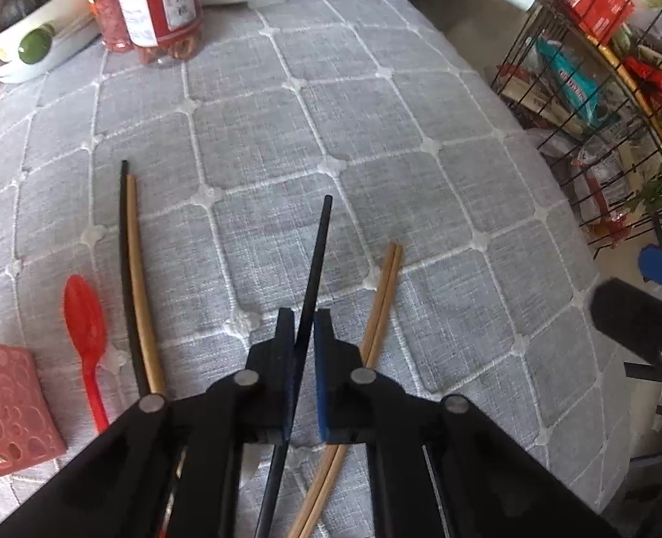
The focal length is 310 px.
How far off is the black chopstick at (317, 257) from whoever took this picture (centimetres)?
13.7 centimetres
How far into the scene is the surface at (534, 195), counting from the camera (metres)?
0.188 metres
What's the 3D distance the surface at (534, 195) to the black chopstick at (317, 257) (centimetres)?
17.6 centimetres
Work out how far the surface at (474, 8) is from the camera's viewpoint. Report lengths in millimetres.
722 millimetres
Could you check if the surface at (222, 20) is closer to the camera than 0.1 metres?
No
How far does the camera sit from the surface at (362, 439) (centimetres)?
7.2 centimetres
